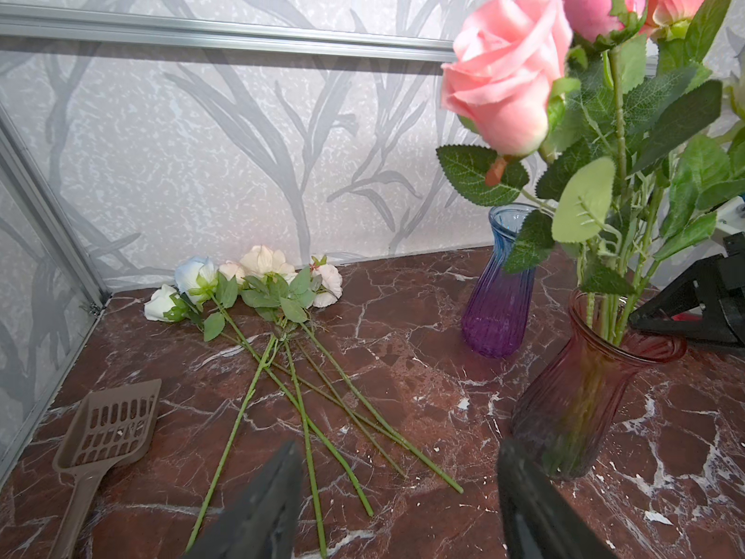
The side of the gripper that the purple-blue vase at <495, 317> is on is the right.
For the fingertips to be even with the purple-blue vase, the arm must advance 34.5 cm.
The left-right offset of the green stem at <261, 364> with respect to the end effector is 20.0 cm to the left.
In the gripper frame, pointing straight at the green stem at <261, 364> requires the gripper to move down.
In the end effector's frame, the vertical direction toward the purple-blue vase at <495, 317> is down.
